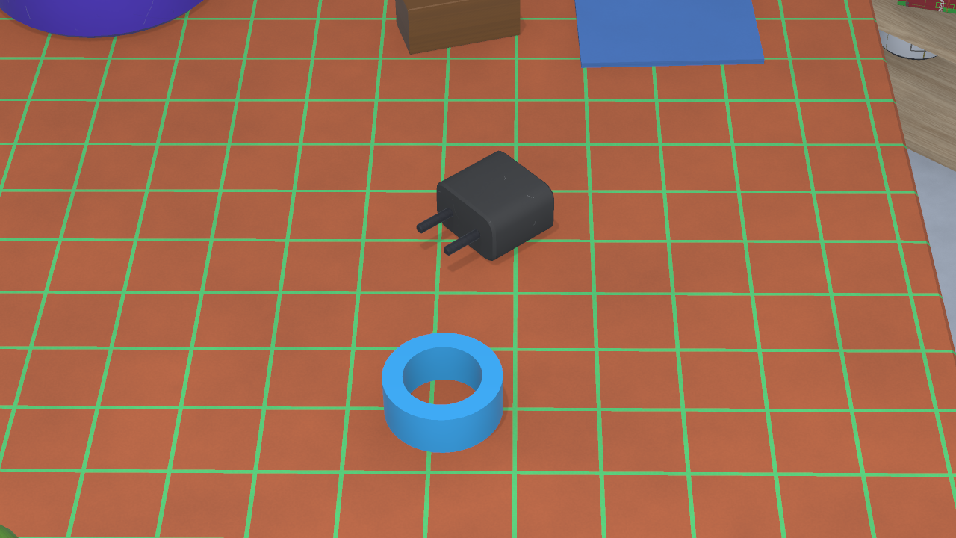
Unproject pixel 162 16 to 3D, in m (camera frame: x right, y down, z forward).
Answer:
(-0.161, -0.128, 0.948)

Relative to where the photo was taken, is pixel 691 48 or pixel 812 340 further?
pixel 691 48

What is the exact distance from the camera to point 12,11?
0.951 metres

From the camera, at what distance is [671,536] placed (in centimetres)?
70.7

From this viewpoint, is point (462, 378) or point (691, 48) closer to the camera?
point (462, 378)

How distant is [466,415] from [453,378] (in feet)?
0.137

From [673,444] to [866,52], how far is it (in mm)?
285

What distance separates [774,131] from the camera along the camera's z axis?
2.906 ft

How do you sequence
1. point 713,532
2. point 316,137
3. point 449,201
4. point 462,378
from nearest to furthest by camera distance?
point 713,532 → point 462,378 → point 449,201 → point 316,137

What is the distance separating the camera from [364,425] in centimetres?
75.1

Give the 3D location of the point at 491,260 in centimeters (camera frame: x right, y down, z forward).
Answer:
(0.6, -0.4, 81.9)

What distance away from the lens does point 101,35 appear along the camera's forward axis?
3.093 ft

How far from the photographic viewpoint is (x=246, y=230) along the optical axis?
2.750 ft

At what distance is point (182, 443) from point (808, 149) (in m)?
0.328

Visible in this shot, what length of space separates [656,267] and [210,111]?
23.7 centimetres

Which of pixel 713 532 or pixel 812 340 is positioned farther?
pixel 812 340

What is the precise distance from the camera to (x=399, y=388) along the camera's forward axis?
0.739 meters

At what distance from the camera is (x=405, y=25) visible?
929 mm

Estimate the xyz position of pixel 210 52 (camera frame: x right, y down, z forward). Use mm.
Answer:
(-135, -109, 938)

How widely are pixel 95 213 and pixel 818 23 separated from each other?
376 millimetres

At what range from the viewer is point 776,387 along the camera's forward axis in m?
0.763

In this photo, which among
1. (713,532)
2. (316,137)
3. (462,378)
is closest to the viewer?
(713,532)

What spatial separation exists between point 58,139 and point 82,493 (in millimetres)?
225
